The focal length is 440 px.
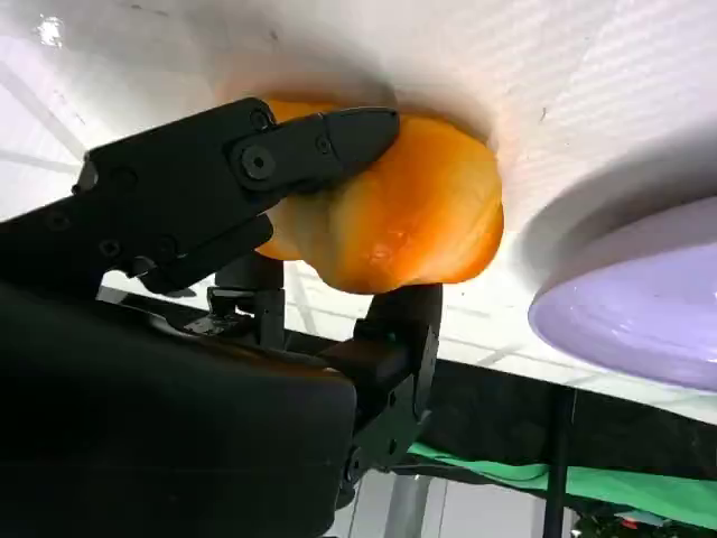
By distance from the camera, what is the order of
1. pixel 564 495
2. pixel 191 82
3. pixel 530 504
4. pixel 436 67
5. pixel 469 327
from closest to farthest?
pixel 436 67 < pixel 191 82 < pixel 469 327 < pixel 564 495 < pixel 530 504

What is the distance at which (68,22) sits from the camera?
0.131 metres

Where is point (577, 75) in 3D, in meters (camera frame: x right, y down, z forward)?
(0.053, -0.048, 0.106)

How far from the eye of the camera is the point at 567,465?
632 mm

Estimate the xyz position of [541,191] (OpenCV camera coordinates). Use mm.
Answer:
(64, -29, 154)

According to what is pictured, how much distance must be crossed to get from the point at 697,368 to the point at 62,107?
329 mm

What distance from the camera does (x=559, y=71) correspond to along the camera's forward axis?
10.6 centimetres

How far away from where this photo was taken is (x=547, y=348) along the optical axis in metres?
0.338

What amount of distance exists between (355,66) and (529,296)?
0.576 feet

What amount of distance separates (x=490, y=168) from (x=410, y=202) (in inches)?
1.23

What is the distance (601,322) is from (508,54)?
17.2 centimetres

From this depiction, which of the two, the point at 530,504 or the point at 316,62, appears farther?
the point at 530,504

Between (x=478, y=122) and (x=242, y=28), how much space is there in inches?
2.81

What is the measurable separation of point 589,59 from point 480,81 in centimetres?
2.6

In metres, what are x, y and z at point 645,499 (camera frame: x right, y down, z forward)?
(0.441, 0.348, 0.667)

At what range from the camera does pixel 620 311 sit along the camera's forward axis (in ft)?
0.723

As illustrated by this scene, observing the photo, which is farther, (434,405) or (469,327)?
(434,405)

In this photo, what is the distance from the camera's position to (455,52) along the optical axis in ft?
0.356

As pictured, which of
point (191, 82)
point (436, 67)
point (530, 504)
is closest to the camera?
point (436, 67)

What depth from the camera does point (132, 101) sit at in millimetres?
161

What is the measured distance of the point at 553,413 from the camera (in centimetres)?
66.8

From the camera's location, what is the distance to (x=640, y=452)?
652 millimetres

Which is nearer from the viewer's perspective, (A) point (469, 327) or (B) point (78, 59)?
(B) point (78, 59)
